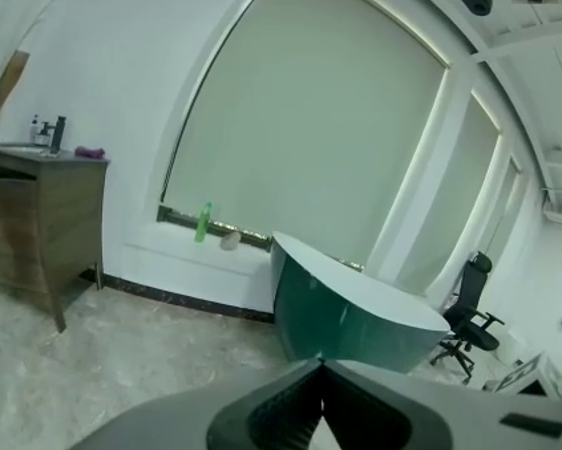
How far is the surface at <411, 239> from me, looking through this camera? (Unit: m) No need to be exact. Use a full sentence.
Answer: From the viewpoint of this photo, the surface at <411, 239> is 1.38 m away.
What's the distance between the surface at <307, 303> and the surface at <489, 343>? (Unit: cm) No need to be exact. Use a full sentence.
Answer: The surface at <489, 343> lies at a distance from the surface at <307, 303> of about 194 cm.
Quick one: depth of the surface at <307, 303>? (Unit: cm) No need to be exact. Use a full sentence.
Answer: The surface at <307, 303> has a depth from the camera of 65 cm.
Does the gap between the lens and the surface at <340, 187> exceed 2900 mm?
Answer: no
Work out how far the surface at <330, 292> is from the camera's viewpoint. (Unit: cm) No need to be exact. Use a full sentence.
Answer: The camera is separated from the surface at <330, 292> by 57 cm.
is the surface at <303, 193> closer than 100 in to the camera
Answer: yes
